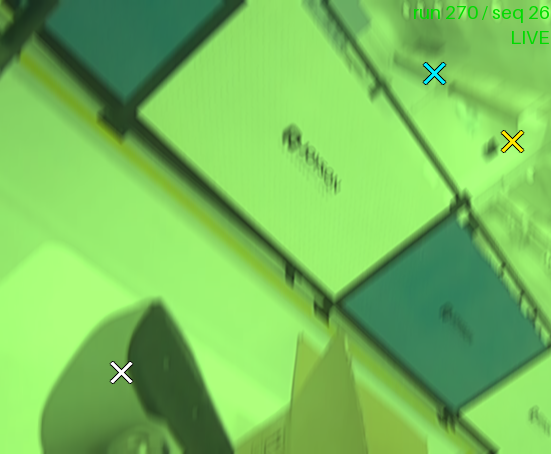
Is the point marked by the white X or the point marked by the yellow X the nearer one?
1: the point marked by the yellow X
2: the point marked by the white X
2: the point marked by the white X
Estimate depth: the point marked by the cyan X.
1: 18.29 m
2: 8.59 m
2: 8.59 m
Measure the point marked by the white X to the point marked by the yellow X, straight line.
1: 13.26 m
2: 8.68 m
2: 8.68 m
